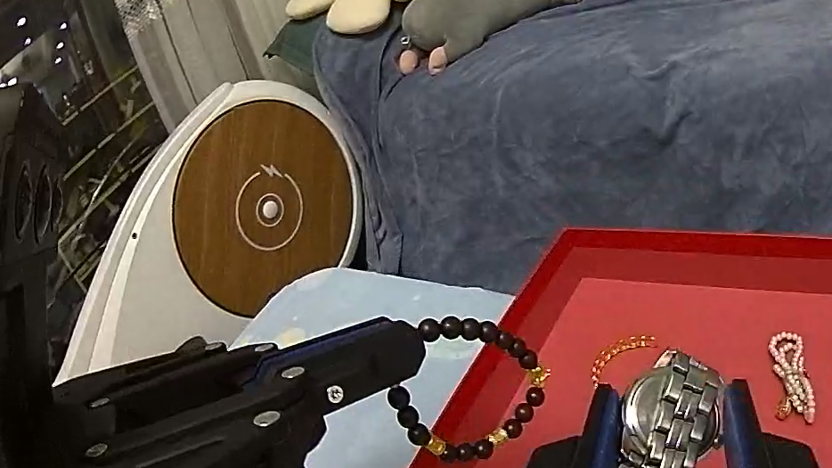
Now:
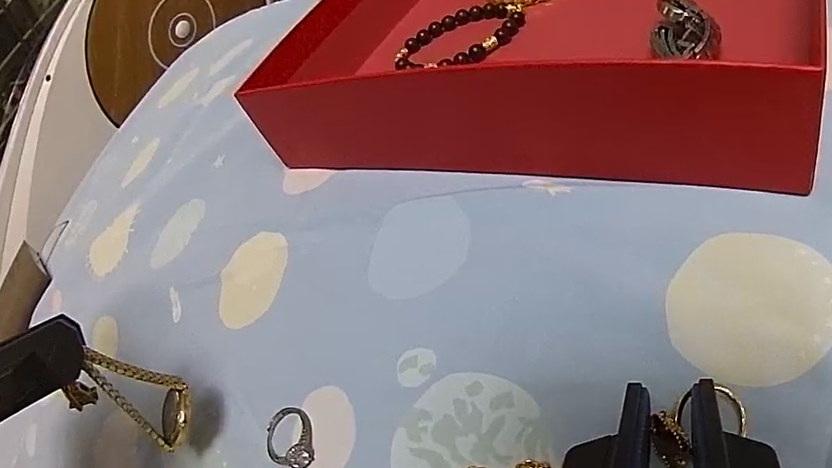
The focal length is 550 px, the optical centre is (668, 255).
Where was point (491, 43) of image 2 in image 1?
hidden
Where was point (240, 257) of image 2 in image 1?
out of view
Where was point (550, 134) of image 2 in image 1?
out of view
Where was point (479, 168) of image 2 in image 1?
out of view
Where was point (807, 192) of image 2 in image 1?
out of view
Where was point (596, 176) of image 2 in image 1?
out of view
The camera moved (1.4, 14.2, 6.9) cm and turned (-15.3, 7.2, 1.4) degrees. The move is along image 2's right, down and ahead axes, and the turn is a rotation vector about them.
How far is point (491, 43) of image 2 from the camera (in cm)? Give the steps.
In image 1: hidden, so can't triangulate
Estimated depth ≈ 24.0 cm
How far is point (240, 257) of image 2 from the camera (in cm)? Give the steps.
In image 1: out of view, so can't triangulate
Estimated depth ≈ 18.9 cm
